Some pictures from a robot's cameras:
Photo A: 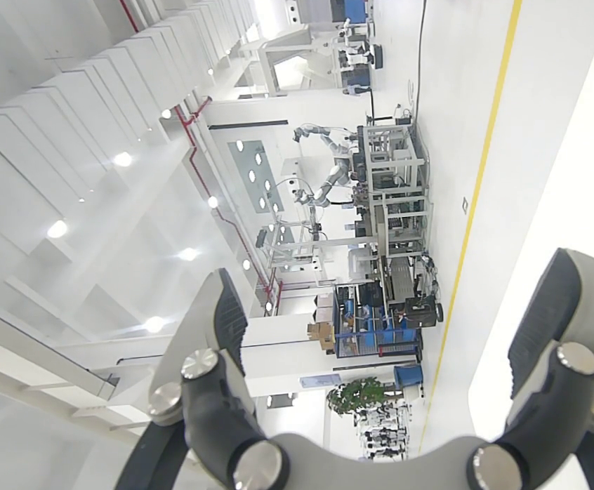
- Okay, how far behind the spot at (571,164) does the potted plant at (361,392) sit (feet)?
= 18.0
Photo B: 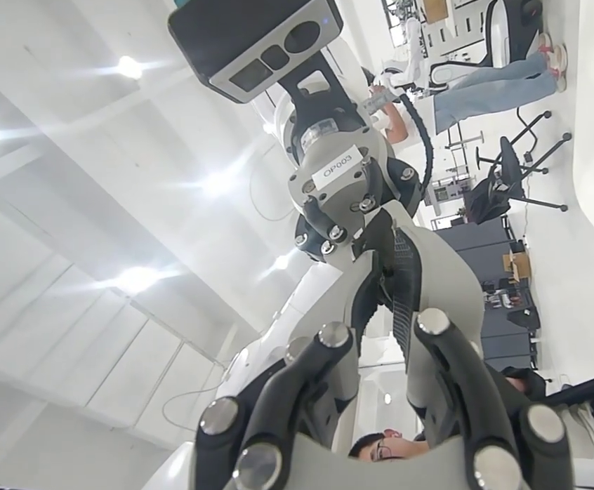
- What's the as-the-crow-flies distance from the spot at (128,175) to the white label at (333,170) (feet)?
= 16.3
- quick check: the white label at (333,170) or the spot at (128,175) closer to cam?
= white label at (333,170)
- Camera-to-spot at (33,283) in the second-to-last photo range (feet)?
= 16.0
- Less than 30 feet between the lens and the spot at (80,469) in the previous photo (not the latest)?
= Yes
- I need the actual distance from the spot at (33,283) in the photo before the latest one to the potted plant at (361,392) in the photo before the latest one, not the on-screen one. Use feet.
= 16.4
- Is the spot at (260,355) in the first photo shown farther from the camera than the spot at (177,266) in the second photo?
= Yes
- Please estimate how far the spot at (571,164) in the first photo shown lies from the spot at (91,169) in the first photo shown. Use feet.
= 18.2
